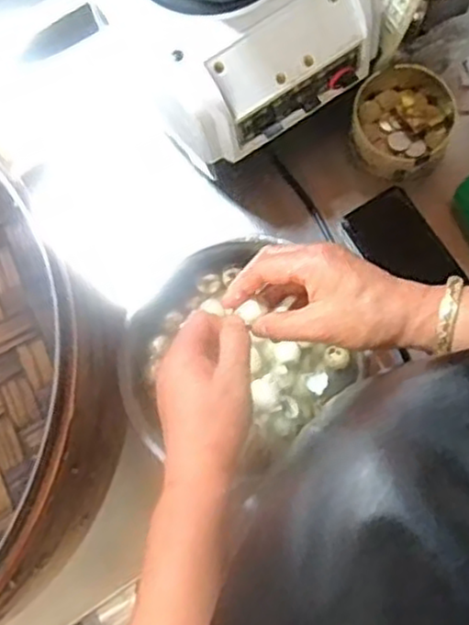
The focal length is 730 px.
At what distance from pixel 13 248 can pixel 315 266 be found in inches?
10.49

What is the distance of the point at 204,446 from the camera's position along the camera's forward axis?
0.490 m

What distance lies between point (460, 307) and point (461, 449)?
0.173m

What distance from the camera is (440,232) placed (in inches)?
31.22

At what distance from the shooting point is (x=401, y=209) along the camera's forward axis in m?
0.739

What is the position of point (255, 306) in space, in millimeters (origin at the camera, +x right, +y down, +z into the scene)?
(16, -6, 536)

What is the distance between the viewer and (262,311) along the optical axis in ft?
1.755

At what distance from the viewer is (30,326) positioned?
59.8 cm

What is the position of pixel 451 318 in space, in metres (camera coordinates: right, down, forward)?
(0.144, 0.003, 0.476)

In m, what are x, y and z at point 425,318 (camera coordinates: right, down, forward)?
(0.128, 0.003, 0.481)

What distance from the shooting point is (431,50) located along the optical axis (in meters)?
0.788

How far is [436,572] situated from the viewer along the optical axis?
0.905 ft

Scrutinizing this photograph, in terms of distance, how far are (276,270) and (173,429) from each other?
13.1cm

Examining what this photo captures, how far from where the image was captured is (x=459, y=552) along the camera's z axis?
277 millimetres

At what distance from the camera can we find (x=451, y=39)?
30.23 inches
